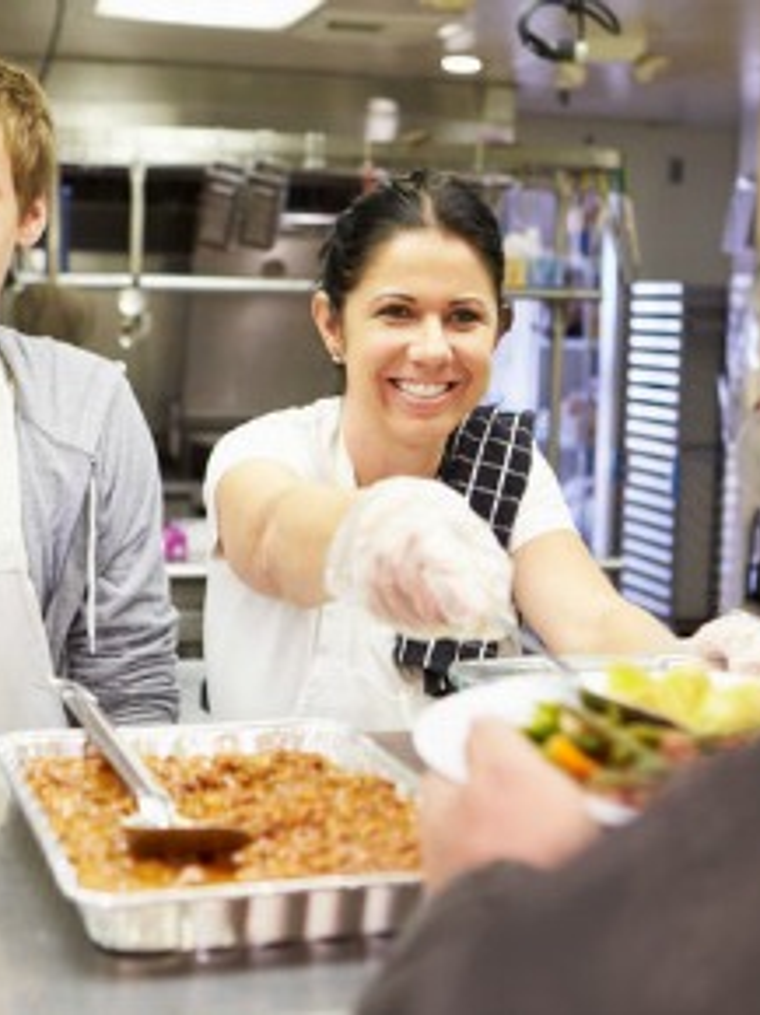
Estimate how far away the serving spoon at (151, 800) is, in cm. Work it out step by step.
Opposite edges: (56, 680), (243, 848)
Actual size parallel to the image plane ≈ 20.0 cm
Apparent size = √((243 − 56)² + (848 − 680)²) = 251 px
Focal length ≈ 1490 px
Distance = focal length × actual size ÷ apparent size = 1490 × 20.0 ÷ 251 = 118.7 cm
